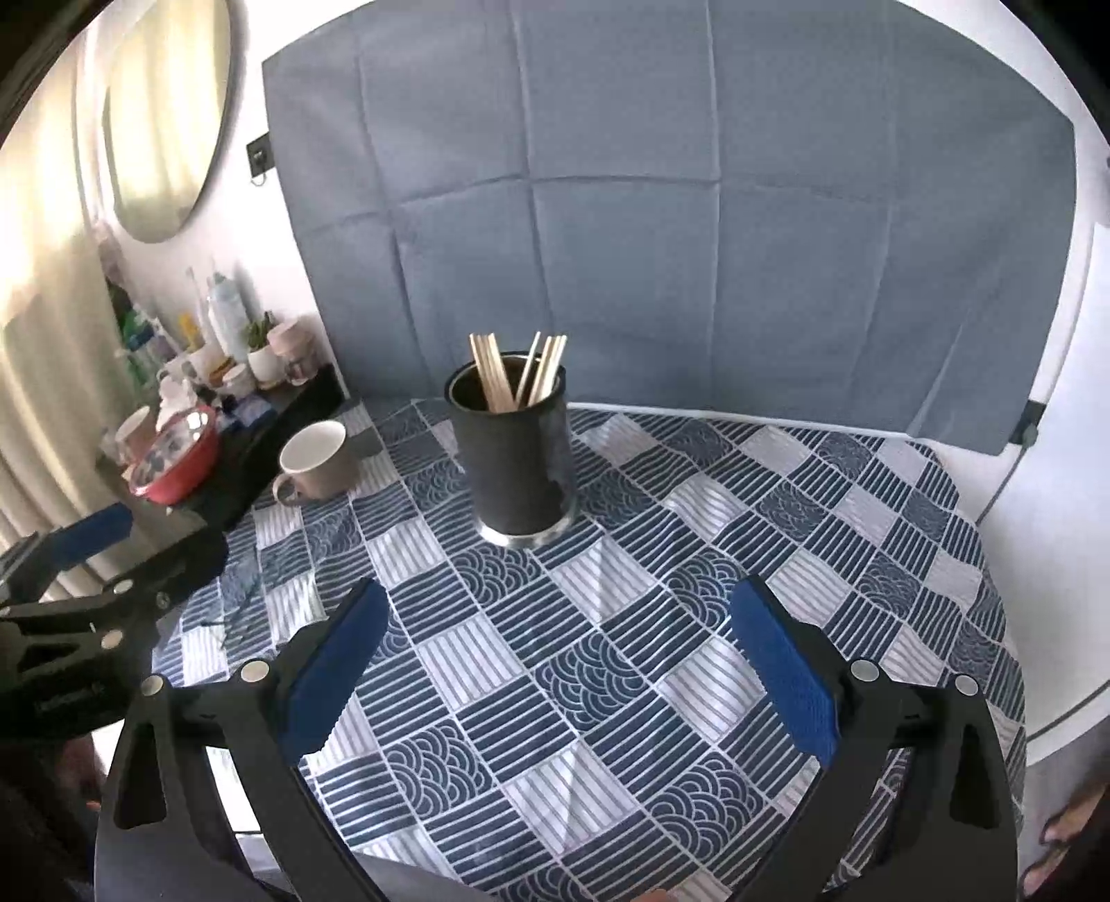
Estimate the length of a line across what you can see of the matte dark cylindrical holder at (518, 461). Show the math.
Real size ≈ 10.3 cm
Opposite edges: (459, 459), (570, 449)
Size in pixels = √((570 - 459)² + (459 - 449)²) = 111 px
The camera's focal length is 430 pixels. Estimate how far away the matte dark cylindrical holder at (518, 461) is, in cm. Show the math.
Distance = focal length × real size / size in pixels = 430 × 10.3 / 111 = 39.9 cm
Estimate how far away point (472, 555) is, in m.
0.429
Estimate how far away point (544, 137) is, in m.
0.362
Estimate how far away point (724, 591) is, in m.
0.365
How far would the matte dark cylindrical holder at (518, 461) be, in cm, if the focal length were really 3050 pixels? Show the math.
Distance = focal length × real size / size in pixels = 3050 × 10.3 / 111 = 283.0 cm
